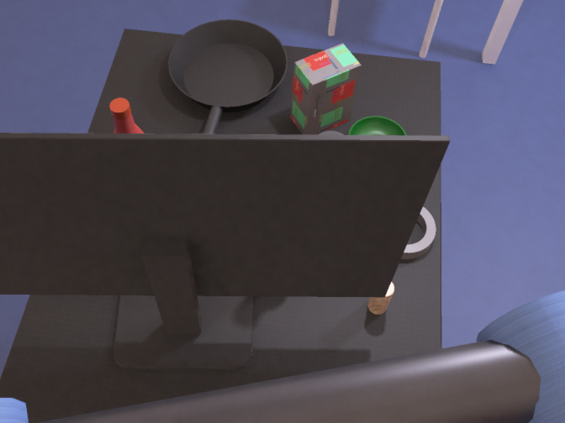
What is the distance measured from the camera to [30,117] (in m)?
2.412

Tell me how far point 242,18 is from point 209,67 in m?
1.465

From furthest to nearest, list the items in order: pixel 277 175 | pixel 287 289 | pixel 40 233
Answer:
1. pixel 287 289
2. pixel 40 233
3. pixel 277 175

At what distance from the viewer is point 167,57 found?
1.369 m

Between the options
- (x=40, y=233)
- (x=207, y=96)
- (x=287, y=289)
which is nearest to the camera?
(x=40, y=233)

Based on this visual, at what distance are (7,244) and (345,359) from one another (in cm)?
53.7

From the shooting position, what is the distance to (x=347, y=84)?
119.0 centimetres

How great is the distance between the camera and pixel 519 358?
0.417m

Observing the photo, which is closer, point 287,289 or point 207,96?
point 287,289

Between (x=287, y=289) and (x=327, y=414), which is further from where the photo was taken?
(x=287, y=289)

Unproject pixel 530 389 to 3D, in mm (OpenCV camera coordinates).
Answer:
(153, 110, 410)

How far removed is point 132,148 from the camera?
66.5 centimetres

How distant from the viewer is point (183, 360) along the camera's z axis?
3.341ft

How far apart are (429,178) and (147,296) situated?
55.0cm

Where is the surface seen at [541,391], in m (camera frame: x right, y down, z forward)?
(0.159, 0.111, 0.409)

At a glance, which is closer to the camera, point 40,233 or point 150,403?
point 150,403

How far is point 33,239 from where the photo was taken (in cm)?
82.5

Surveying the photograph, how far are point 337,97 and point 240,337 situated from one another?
475 millimetres

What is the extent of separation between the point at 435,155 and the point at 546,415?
1.094ft

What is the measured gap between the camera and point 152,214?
0.776 meters

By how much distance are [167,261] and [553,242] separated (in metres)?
1.739

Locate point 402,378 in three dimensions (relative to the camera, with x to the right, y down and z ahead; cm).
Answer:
(7.6, 10.6, 41.7)

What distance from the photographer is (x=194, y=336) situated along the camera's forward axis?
103.9 centimetres
